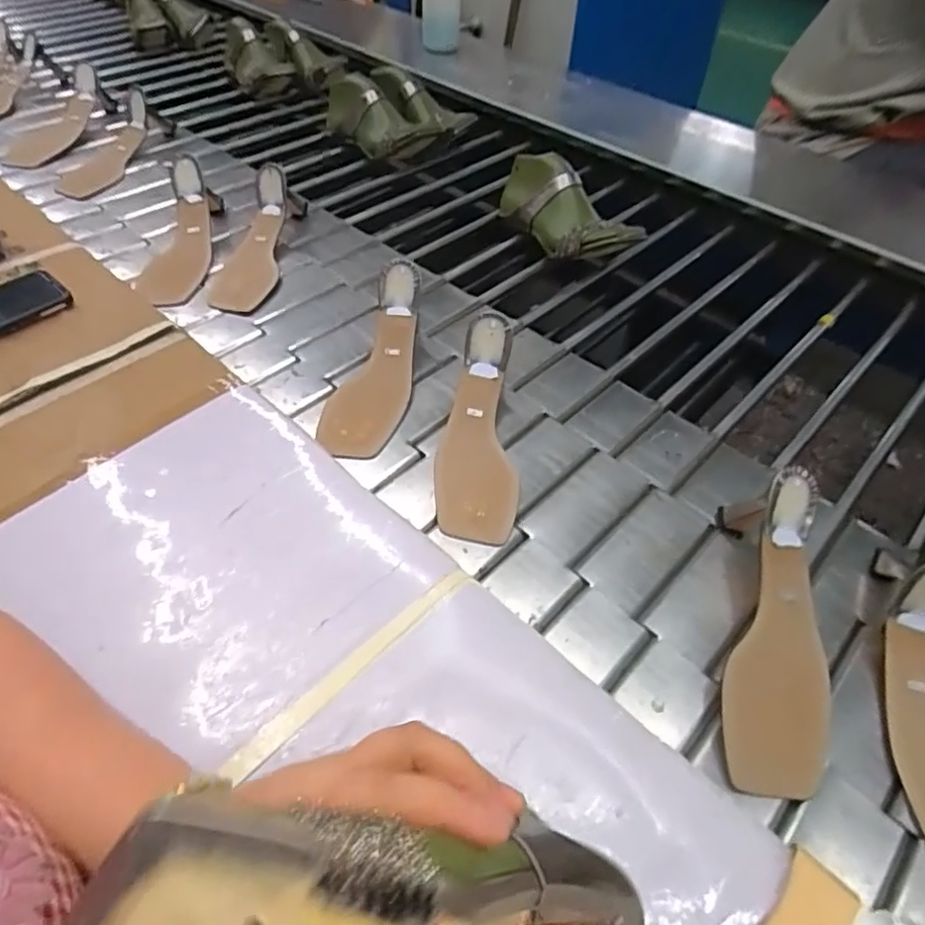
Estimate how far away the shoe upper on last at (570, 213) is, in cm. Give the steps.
Edges: (518, 155), (624, 249)
Real size ≈ 18.9 cm
Apparent size = √((624 − 518)² + (249 − 155)²) = 142 px
Focal length ≈ 600 px
Distance from the camera = focal length × real size ÷ apparent size = 600 × 18.9 ÷ 142 = 79.9 cm
